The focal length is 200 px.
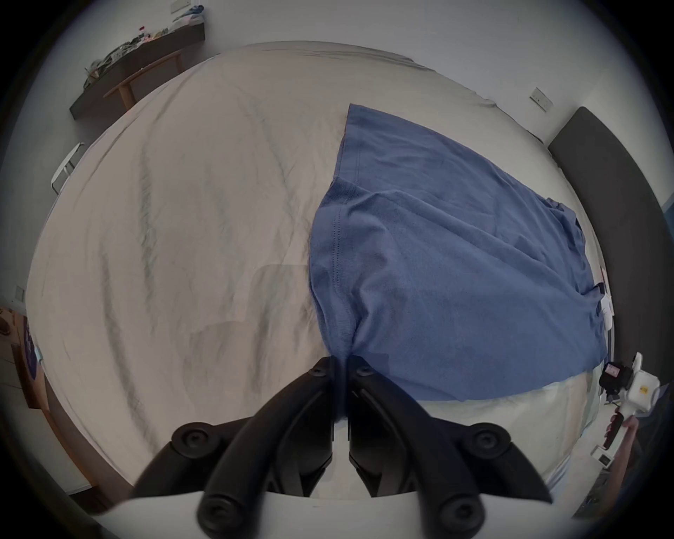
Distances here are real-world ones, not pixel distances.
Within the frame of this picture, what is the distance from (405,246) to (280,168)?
5.53 inches

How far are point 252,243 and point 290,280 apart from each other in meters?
0.043

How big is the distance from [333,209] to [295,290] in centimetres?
7.0

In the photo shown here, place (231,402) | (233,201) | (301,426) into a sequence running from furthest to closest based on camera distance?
(233,201) > (231,402) > (301,426)

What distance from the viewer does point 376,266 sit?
0.139 meters

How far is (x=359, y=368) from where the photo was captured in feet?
0.290

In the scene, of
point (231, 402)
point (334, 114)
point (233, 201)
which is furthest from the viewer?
point (334, 114)

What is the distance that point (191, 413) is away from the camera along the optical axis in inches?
3.80

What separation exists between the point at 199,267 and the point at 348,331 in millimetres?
123

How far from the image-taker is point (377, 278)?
0.444ft

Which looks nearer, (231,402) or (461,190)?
(231,402)

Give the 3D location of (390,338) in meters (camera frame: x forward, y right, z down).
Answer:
(0.127, 0.036, 0.046)

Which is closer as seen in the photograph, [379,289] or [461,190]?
[379,289]

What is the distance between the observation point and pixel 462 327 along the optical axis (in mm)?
135

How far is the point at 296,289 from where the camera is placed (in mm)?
139

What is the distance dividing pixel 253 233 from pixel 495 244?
233mm

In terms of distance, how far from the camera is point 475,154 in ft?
0.720

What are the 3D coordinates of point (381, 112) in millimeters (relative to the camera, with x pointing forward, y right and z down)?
(224, 63, -227)

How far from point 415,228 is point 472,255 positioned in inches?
2.45

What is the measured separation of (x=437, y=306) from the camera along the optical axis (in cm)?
13.7

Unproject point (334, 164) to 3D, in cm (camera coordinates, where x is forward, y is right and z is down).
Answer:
(18.7, -0.3, -10.8)

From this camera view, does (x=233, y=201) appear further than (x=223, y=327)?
Yes

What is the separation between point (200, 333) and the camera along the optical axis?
119 millimetres
